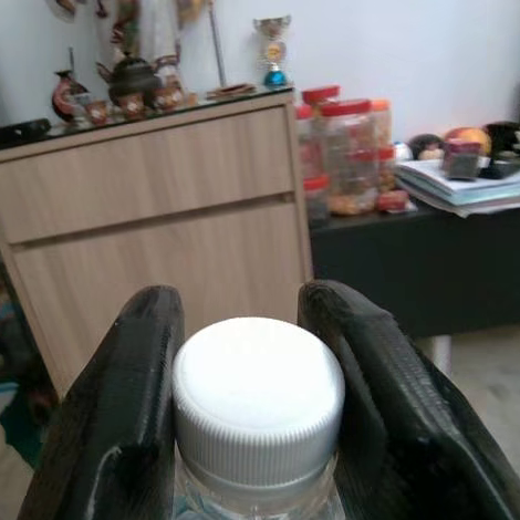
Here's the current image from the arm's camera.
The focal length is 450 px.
The white cap at (259, 384) is roughly 25mm across.
